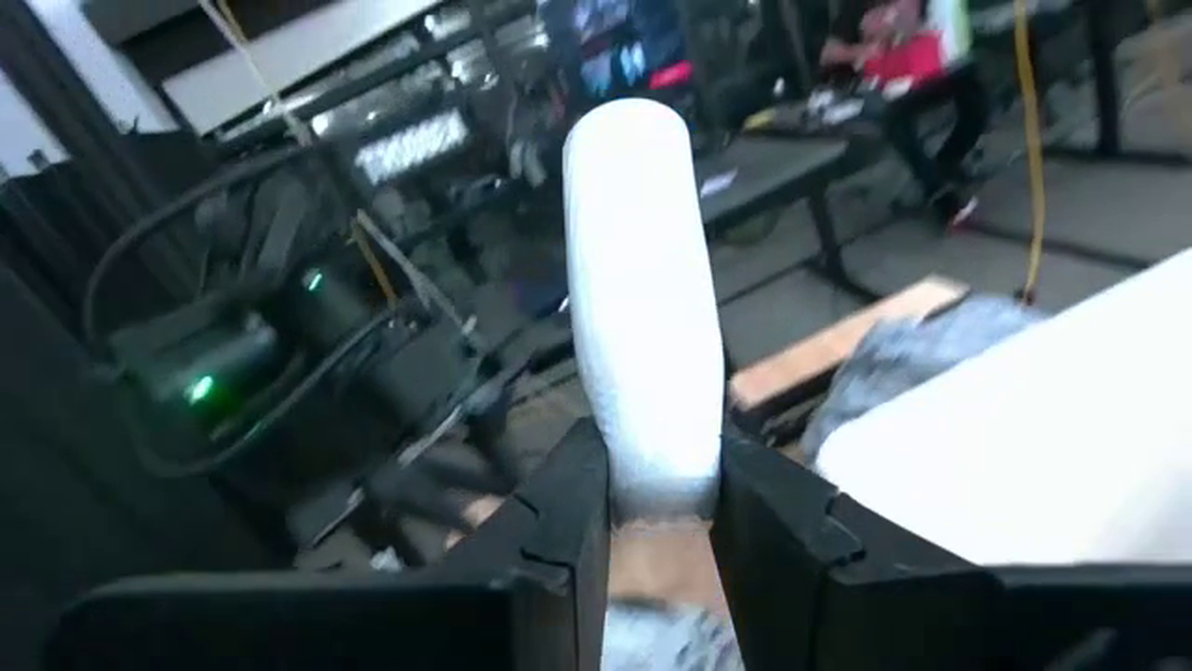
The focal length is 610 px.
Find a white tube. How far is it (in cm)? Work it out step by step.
Location: (639, 269)
Endpoints: (572, 321), (714, 302)
Span in pixels = sqrt((714 - 572)^2 + (321 - 302)^2) = 143 px
True span: about 2.5 cm
Depth = focal length * true span / span in pixels = 610 * 2.5 / 143 = 10.7 cm
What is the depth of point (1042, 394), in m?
0.357
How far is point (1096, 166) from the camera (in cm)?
272.1
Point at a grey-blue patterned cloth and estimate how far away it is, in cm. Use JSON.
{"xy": [907, 351], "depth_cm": 57.3}
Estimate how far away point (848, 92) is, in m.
2.360
